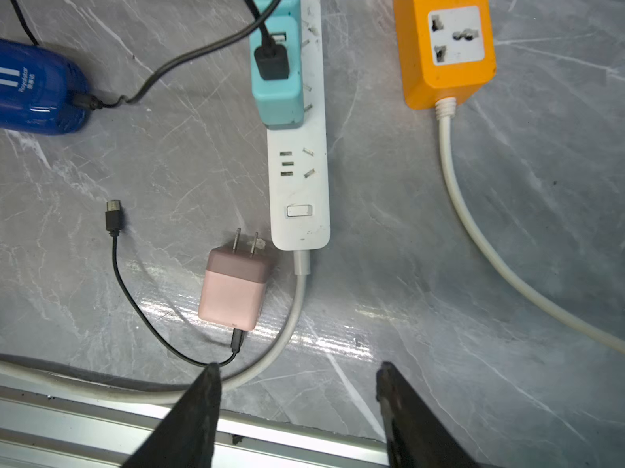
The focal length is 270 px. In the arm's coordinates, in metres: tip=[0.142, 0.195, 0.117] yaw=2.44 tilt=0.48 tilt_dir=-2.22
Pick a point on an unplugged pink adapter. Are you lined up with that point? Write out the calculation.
Unplugged pink adapter: pixel (234, 289)
Where the gripper would land: (304, 303)
Offset right in the image ≈ -0.047 m
Offset up in the image ≈ 0.012 m
Image right, in the arm's axes = (cos(yaw), sin(yaw)) = (cos(2.44), sin(2.44)) = (-0.764, 0.645)
Image up, in the arm's axes = (-sin(yaw), cos(yaw)) = (-0.645, -0.764)
Move = offset right × image right + offset up × image up = -0.047 × (-0.764, 0.645) + 0.012 × (-0.645, -0.764) = (0.028, -0.039) m
Goal = tip + move = (0.142, 0.195) + (0.028, -0.039) = (0.170, 0.156) m
Distance to move = √(0.028² + (-0.039)²) = 0.048 m
Lined up (within 0.02 m)? 0.048 ≥ 0.02, so no
